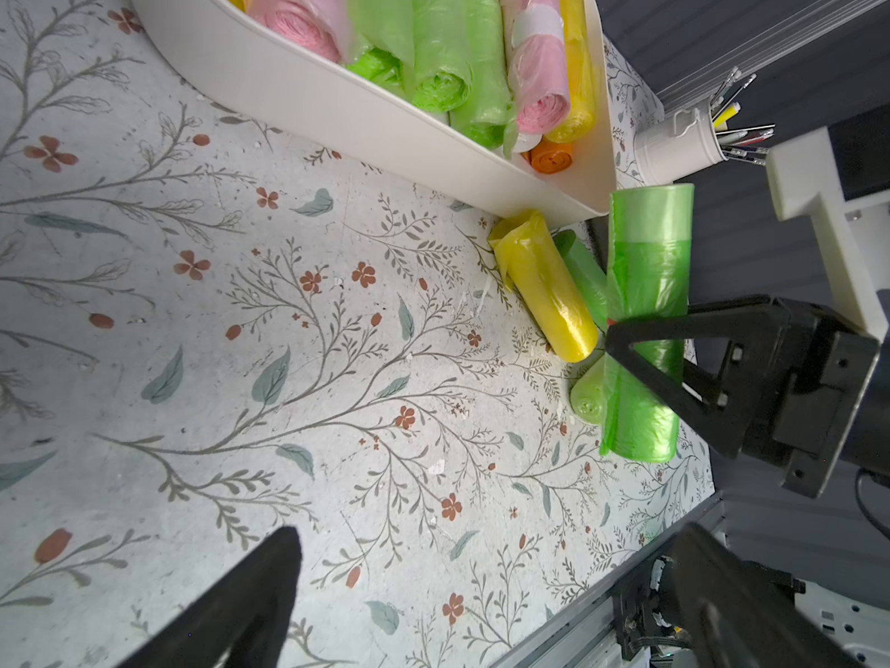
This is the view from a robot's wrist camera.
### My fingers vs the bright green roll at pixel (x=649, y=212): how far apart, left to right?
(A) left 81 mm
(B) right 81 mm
B

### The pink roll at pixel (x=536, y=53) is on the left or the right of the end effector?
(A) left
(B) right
B

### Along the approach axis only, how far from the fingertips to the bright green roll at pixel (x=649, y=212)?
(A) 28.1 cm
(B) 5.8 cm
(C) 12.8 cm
C

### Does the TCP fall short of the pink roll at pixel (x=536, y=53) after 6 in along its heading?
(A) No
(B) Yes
B

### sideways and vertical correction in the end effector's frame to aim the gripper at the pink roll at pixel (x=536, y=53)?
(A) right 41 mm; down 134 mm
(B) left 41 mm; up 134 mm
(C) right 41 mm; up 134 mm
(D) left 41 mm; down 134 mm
C

